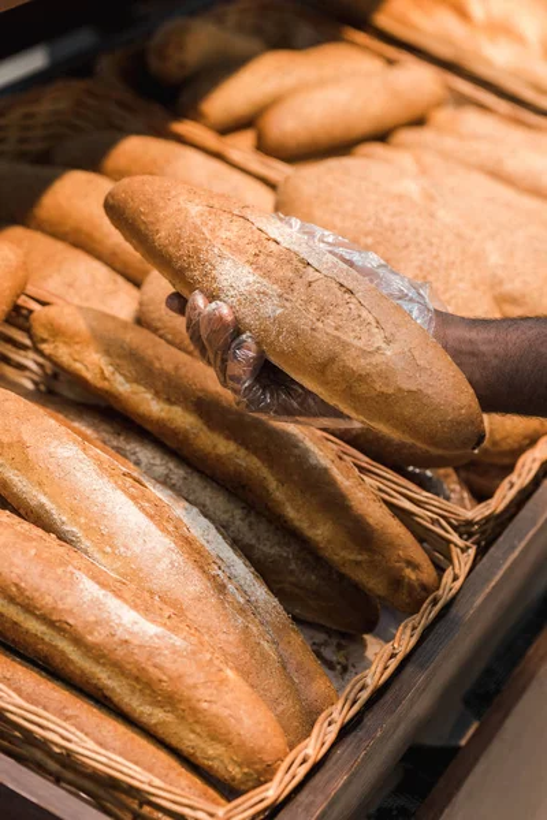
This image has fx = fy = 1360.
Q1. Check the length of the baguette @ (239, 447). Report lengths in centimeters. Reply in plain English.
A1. About 38.0 cm.

